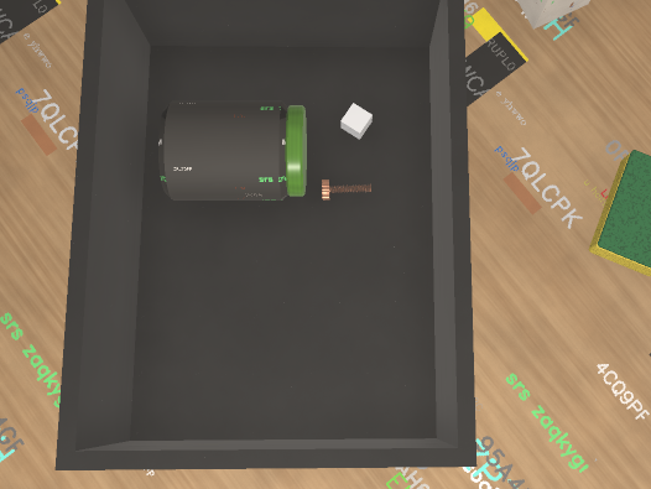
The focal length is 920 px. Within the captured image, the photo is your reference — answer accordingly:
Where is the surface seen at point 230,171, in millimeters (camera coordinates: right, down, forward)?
(-81, -63, 794)

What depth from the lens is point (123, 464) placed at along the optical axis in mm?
671

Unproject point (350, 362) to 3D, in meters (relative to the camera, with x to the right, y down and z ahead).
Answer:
(0.023, 0.107, 0.844)

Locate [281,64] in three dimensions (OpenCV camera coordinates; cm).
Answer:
(-4.3, -17.6, 89.3)

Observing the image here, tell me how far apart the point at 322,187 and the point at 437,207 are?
11.2 centimetres

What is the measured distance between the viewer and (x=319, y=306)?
0.85 m

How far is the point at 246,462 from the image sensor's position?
0.67 meters

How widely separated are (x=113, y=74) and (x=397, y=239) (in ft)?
0.97

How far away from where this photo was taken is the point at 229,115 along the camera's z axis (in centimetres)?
79.8

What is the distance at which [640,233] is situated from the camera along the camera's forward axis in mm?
821

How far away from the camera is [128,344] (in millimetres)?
826

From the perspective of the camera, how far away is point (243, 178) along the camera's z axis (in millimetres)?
798

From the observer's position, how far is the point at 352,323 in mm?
850

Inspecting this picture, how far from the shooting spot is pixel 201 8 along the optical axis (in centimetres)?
80.9
